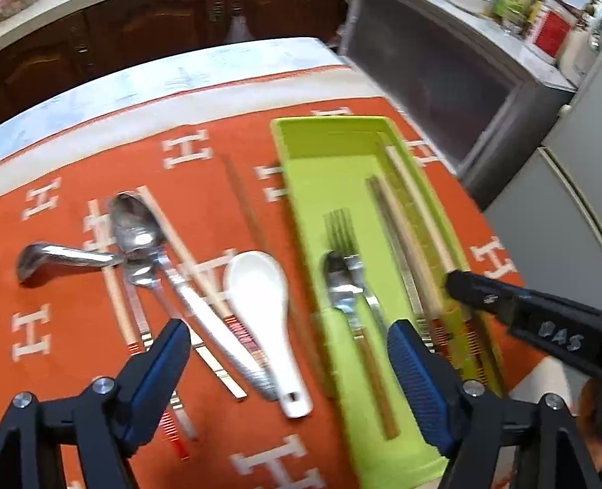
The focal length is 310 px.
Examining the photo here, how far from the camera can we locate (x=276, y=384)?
0.585ft

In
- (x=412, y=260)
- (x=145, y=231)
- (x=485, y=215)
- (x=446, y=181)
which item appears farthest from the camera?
(x=485, y=215)

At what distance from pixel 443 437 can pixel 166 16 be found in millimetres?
880

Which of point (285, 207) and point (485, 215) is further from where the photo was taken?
point (485, 215)

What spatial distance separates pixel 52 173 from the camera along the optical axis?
0.256m

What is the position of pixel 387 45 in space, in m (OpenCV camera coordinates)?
(0.230, -0.514, 0.661)

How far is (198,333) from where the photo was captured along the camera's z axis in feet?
0.675

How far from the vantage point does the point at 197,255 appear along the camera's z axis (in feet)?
0.769

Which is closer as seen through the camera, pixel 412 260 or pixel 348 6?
pixel 412 260

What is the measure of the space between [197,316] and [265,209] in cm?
10.8

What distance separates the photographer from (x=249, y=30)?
2.303 feet

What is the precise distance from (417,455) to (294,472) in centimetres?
9.0

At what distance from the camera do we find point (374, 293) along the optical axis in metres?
0.235

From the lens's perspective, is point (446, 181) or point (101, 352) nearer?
point (101, 352)

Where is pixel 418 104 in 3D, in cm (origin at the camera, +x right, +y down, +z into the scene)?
(28.6, -33.5, 65.4)

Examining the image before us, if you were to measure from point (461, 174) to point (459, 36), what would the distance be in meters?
0.301

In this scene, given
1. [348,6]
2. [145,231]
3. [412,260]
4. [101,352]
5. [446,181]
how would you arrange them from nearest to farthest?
[101,352], [145,231], [412,260], [446,181], [348,6]

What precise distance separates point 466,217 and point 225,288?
0.247 meters

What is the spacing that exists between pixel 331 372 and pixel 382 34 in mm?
807

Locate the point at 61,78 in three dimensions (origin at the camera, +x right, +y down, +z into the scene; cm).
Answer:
(-61.3, -43.3, 52.8)

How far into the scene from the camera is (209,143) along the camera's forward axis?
0.294 meters

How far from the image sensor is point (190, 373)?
192 millimetres

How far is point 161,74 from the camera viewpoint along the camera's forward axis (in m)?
0.363
